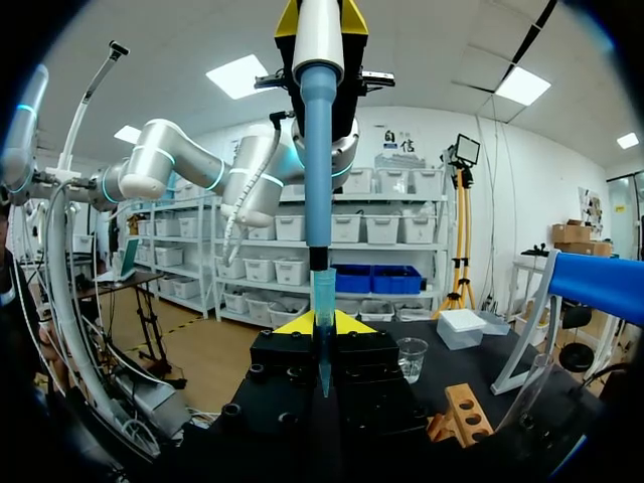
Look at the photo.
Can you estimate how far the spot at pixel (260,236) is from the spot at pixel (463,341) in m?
1.94

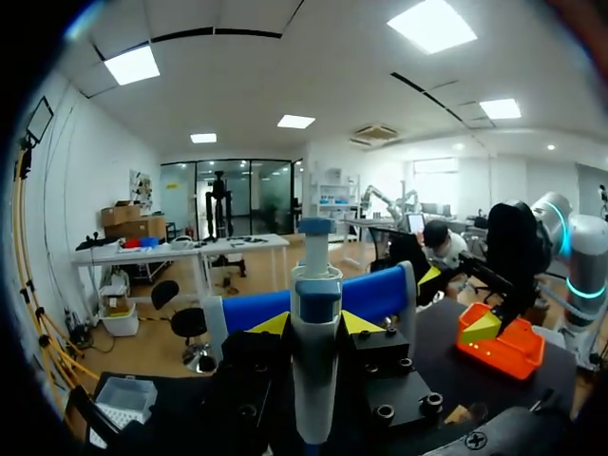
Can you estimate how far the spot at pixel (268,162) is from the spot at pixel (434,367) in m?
5.97

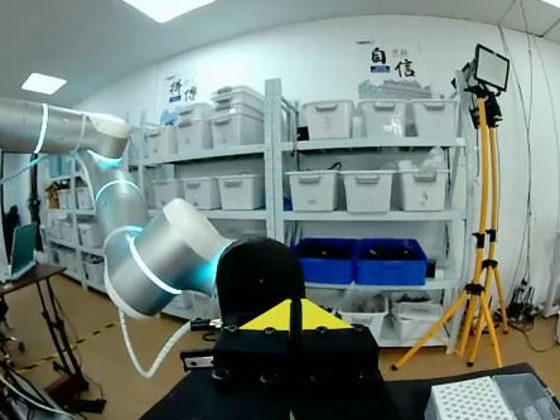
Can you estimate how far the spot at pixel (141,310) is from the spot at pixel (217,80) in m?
2.44

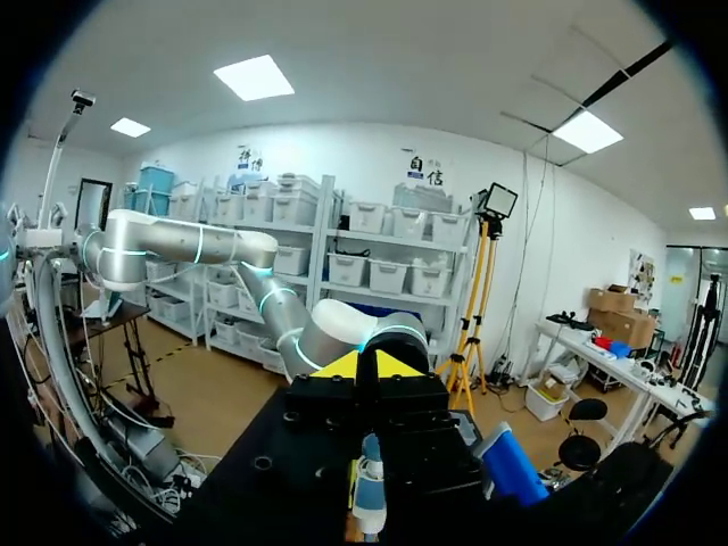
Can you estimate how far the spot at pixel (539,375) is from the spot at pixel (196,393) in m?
3.28

